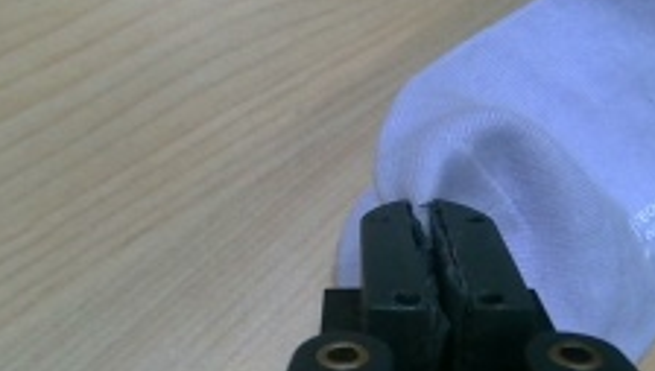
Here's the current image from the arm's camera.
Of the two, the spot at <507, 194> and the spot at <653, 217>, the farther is the spot at <653, 217>.
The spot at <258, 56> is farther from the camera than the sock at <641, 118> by 6.2 cm.
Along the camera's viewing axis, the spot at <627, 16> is 15.5 cm out.
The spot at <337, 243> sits 17.7 cm from the camera.
